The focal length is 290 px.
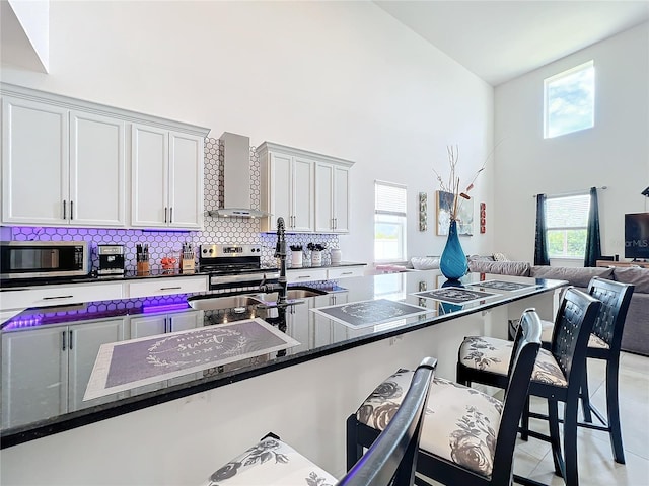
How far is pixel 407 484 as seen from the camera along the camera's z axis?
0.49 m

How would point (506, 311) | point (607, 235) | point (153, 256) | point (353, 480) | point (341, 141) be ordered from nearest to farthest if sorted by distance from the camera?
point (353, 480)
point (506, 311)
point (153, 256)
point (341, 141)
point (607, 235)

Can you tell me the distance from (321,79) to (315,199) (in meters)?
2.01

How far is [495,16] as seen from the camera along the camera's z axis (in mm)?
5121

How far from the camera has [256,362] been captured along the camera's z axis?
704 mm

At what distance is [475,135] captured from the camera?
7.07m

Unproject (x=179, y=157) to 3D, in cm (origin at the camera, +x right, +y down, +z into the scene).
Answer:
(-147, -87, 293)

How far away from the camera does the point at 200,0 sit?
3.41 meters

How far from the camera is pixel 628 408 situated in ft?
6.90

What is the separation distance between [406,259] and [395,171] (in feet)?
5.44

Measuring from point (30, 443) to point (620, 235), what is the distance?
8.05 m

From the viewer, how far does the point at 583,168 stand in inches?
240

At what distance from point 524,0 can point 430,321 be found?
6368 mm

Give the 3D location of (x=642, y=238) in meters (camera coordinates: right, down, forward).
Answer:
(5.66, -0.08, 5.14)

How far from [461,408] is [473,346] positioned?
2.06 ft

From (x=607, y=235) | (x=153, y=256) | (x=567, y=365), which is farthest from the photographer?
(x=607, y=235)

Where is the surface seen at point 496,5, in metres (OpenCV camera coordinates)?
(2.90, -4.02, 4.87)

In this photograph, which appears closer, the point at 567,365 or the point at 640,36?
the point at 567,365

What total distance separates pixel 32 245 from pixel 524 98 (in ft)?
30.5

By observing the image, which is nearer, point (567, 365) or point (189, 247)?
point (567, 365)

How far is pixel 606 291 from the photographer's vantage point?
165 cm

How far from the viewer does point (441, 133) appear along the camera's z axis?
244 inches

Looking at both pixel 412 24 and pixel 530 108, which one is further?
pixel 530 108
